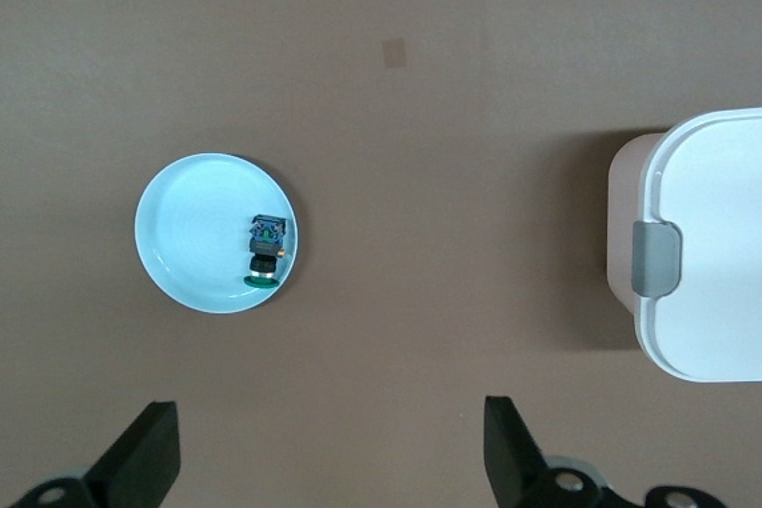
What's the depth to the box? I need it in centimetres. Return JSON.
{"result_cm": 42.5}
Estimate the camera's range to the blue plate. I need it in centimetres. Return JSON.
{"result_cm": 59.2}
To pick up the blue plate, how wide is it across? I need it in centimetres. Return JSON.
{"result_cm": 18.4}
